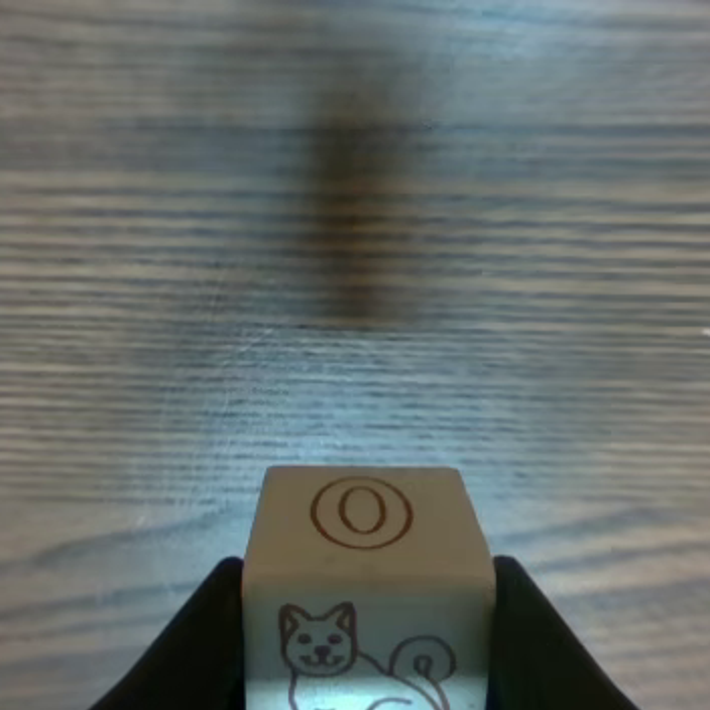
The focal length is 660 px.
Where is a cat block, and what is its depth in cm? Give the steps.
Position in the image: (368, 585)
Edges: (245, 596), (493, 596)
Size in pixels = 493 - 245 = 248 px
Real size ≈ 3.0 cm
Distance from the camera = focal length × real size / size in pixels = 660 × 3.0 / 248 = 8.0 cm
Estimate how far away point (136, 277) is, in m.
0.143
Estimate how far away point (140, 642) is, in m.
0.181
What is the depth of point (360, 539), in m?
0.086
